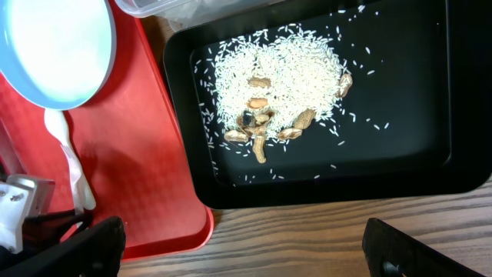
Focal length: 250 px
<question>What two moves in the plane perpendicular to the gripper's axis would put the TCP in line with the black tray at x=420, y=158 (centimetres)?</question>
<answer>17.6 to the right, 4.9 down</answer>
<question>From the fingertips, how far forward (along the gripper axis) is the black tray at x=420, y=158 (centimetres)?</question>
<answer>14.5</answer>
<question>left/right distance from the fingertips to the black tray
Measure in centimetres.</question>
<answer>17.6 to the right</answer>
